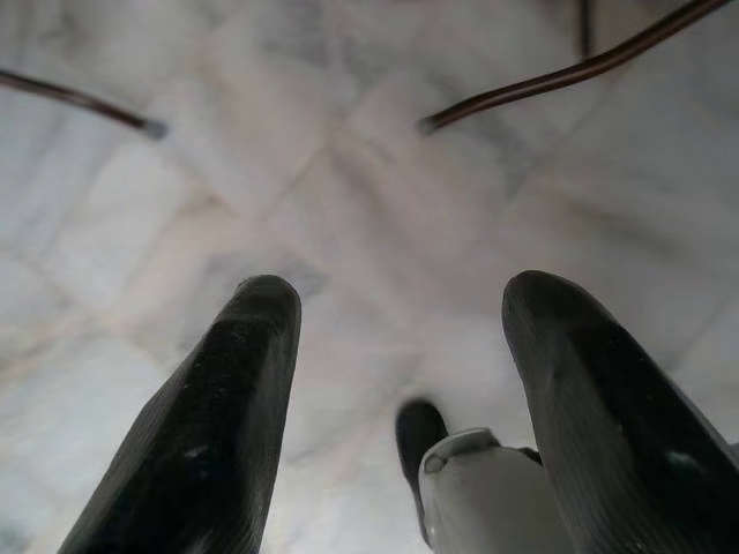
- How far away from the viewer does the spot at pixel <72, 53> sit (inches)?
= 31.6
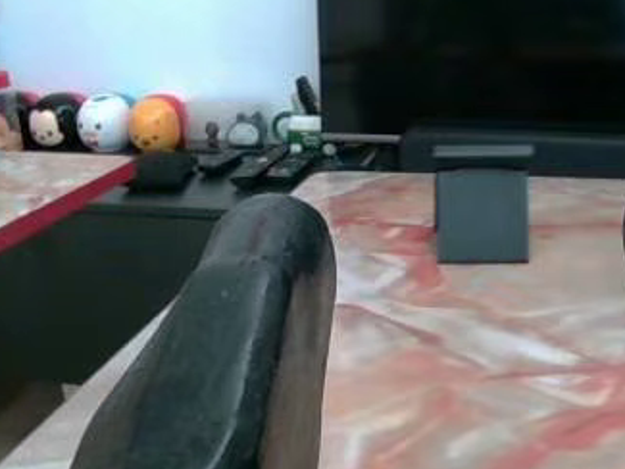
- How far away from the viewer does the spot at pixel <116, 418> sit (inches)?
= 2.5
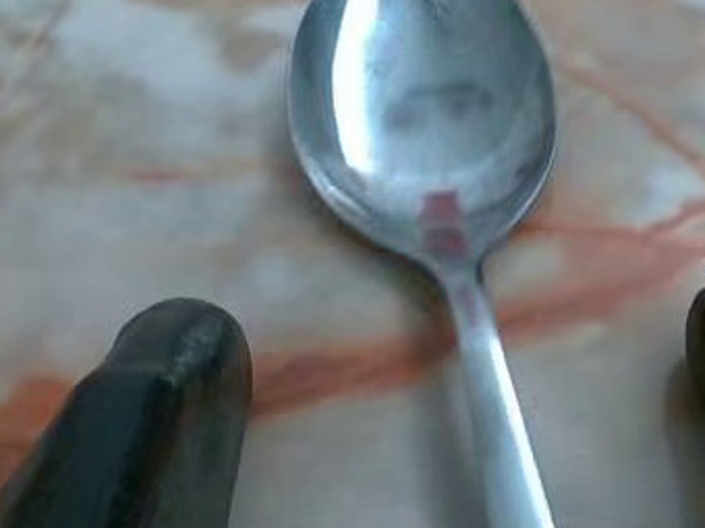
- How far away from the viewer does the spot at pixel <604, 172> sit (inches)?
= 5.1
